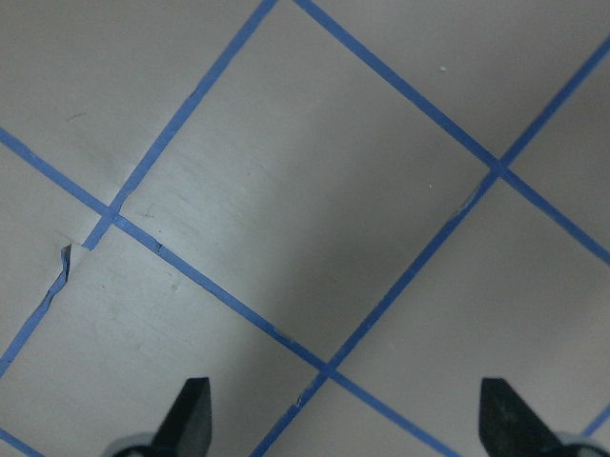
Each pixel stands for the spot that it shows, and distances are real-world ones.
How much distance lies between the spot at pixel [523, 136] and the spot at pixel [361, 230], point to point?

about 16.1 cm

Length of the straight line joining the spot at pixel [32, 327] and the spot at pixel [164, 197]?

about 17.5 cm

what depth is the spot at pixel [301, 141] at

about 37.9 cm

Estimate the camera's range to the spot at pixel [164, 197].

about 38.6 cm

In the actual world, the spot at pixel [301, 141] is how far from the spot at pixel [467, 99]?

about 14.5 cm

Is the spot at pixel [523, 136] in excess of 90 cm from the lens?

no

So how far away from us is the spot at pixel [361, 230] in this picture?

about 39.2 cm

